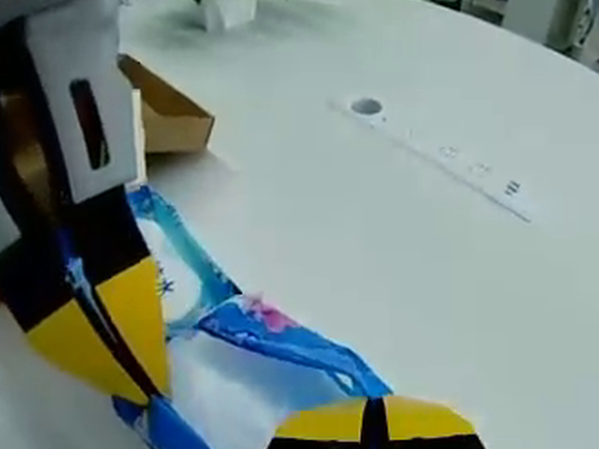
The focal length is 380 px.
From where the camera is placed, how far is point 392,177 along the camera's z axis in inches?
14.85

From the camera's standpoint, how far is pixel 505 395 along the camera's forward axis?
8.63 inches

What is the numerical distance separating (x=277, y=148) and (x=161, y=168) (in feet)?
0.436

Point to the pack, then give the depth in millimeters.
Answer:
(253, 360), 142 millimeters

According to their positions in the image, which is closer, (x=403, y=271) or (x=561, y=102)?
(x=403, y=271)

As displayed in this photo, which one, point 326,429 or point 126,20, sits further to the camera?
point 126,20

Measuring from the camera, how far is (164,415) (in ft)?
0.369

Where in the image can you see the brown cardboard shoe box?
(164, 109)

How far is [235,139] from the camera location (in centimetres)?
43.6

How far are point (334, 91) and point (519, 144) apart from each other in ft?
0.841

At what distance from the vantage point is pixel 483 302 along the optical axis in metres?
0.272

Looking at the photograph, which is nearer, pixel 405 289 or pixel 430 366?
pixel 430 366

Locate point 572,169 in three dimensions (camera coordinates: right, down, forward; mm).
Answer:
(328, -70, 379)

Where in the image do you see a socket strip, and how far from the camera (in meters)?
(446, 160), 0.393 meters

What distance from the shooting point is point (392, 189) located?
364 mm

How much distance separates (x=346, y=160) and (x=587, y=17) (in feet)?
9.443

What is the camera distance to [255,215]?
35.1cm

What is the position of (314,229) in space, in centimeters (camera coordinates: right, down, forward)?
(1.3, 0.5, 33.5)

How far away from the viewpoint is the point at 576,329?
244mm

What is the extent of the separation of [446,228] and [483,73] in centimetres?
38.3
